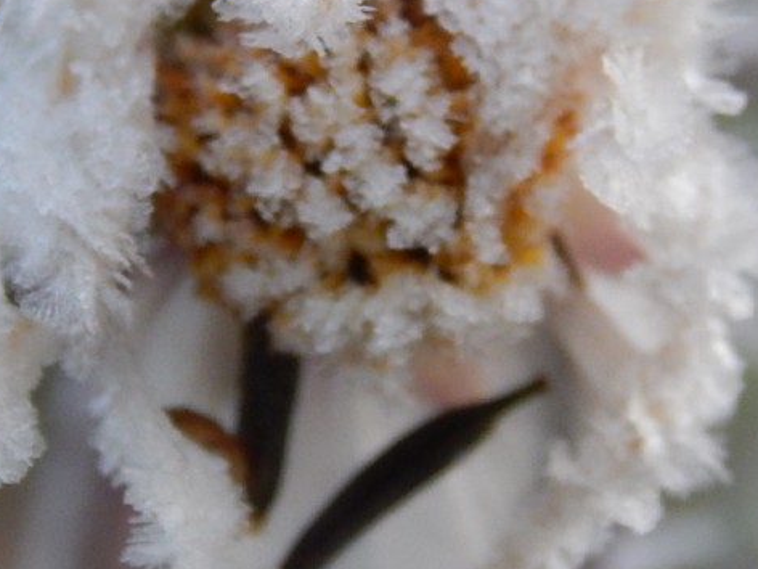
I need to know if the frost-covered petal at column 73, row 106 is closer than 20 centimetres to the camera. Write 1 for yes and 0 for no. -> 1
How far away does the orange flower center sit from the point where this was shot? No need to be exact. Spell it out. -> Nine centimetres.
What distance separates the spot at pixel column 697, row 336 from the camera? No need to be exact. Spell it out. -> Nine centimetres.
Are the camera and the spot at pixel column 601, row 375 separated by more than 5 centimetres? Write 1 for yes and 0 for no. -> 1
